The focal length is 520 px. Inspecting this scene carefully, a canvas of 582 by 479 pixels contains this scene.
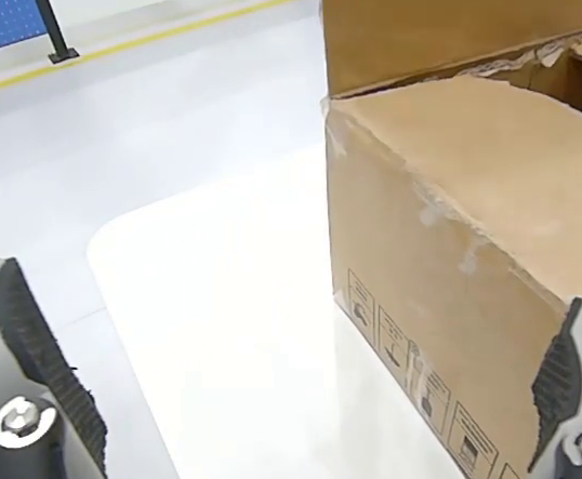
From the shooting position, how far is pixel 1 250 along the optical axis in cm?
157.0

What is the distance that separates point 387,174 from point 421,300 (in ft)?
0.224

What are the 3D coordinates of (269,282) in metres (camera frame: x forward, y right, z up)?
(0.424, -0.017, -0.036)

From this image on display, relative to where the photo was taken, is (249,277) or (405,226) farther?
(249,277)

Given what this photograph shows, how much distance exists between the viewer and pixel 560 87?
0.360 metres

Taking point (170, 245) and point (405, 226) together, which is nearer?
point (405, 226)

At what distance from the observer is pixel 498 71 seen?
0.333 metres

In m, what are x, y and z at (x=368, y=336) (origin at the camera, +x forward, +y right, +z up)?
(0.358, 0.054, -0.068)

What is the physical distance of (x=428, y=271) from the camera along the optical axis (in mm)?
257

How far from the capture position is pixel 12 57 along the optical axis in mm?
2615

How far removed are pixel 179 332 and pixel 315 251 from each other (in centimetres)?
13.5

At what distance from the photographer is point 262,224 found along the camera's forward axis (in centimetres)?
48.8

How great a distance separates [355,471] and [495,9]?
288mm

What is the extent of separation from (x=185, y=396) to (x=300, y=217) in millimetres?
208

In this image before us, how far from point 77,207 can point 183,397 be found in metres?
1.501

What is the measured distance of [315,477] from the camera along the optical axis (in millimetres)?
292

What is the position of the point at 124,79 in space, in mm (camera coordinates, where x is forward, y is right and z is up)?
(2380, -744, 716)

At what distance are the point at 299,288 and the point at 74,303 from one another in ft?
3.709

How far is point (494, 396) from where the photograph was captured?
23.7 cm

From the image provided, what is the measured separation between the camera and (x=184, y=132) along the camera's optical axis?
197.7 centimetres
